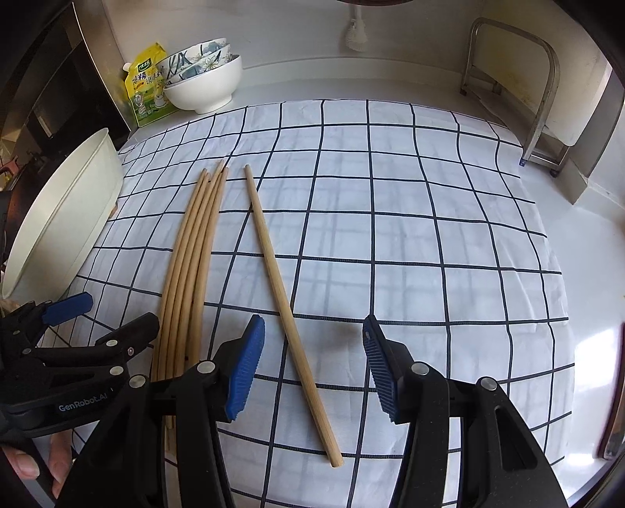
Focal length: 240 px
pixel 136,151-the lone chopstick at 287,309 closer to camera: lone chopstick at 287,309
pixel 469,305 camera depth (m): 0.124
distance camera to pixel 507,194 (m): 0.162
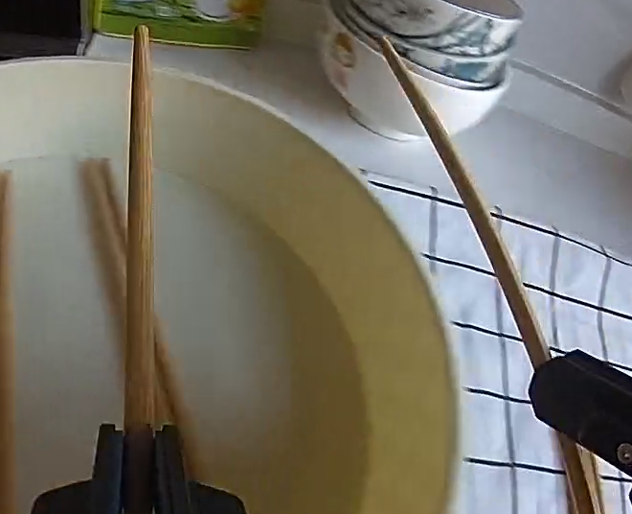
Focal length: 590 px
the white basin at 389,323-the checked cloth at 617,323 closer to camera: white basin
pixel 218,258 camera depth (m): 0.270
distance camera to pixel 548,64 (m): 0.478
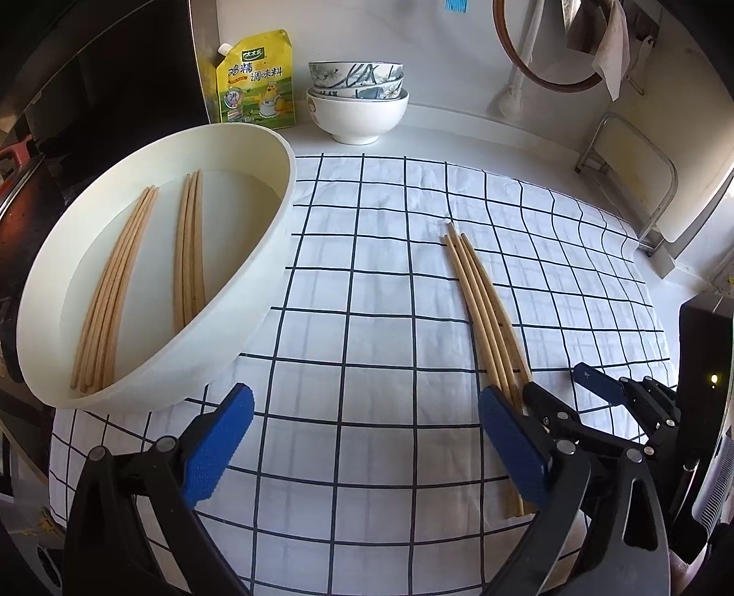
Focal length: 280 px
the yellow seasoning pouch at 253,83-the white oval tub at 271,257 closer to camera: white oval tub
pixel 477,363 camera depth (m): 0.186
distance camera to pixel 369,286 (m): 0.213
